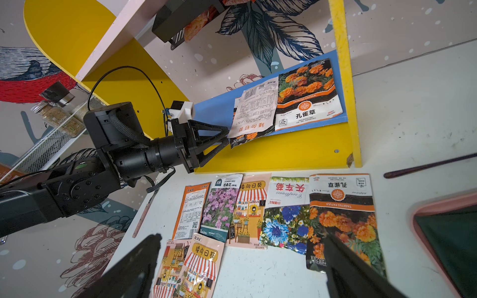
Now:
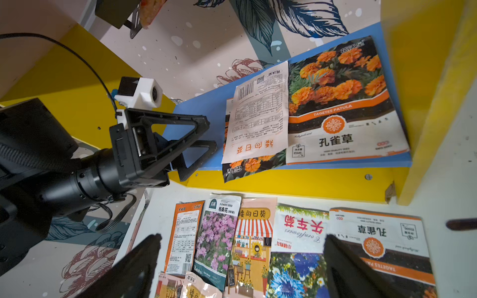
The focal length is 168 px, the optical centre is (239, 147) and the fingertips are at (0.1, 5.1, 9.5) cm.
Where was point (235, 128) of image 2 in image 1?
[239, 117]
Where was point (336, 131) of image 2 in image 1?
[306, 109]
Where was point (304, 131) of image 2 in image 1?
[286, 111]
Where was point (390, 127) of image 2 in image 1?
[334, 103]
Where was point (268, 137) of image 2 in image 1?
[261, 121]
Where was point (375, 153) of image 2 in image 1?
[326, 117]
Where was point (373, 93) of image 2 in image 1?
[328, 88]
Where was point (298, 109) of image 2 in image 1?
[283, 100]
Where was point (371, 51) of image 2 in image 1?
[328, 66]
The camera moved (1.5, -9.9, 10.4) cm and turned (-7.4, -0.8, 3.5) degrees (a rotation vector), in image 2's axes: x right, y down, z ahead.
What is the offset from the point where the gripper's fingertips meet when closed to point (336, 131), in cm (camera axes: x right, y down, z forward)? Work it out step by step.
Same point in image 1: (306, 109)
Lens distortion: small
Without the rotation = (306, 109) rotated by (7.4, 0.8, -3.5) degrees = (308, 81)
Parallax in y = 81 − 131 = -50 px
Pixels from centre = 81 − 147 = -66 px
Depth = (focal length × move down − pixels from centre × move ahead) / parallax = (168 × (-9.9) − (-66) × 10.4) / (-50) = (-1663.2 − (-686.4)) / (-50) = -976.8 / (-50) = 19.5 cm
Right of the camera ≈ 11.3 cm
Down from the camera ≈ -1.7 cm
Offset = (right, down, depth) − fingertips = (11.3, -1.7, 19.5) − (0.1, 5.1, 9.5) = (11.2, -6.8, 10.0) cm
Between the fingers? no
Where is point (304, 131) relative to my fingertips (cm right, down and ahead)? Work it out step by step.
Same point in image 1: (286, 111)
Lens distortion: small
Without the rotation = (286, 111) rotated by (7.4, 0.8, -3.5) degrees = (287, 84)
Parallax in y = 84 − 131 = -47 px
Pixels from centre = 84 − 147 = -63 px
Depth = (focal length × move down − pixels from centre × move ahead) / parallax = (168 × (-9.9) − (-63) × 10.4) / (-47) = (-1663.2 − (-655.2)) / (-47) = -1008 / (-47) = 21.4 cm
Right of the camera = (x − centre x) × depth / focal length = (304 − 239) × 21.4 / 168 = 8.3 cm
Down from the camera = (y − centre y) × depth / focal length = (131 − 147) × 21.4 / 168 = -2.0 cm
Offset = (right, down, depth) − fingertips = (8.3, -2.0, 21.4) − (0.1, 5.1, 9.5) = (8.2, -7.1, 11.9) cm
Between the fingers? no
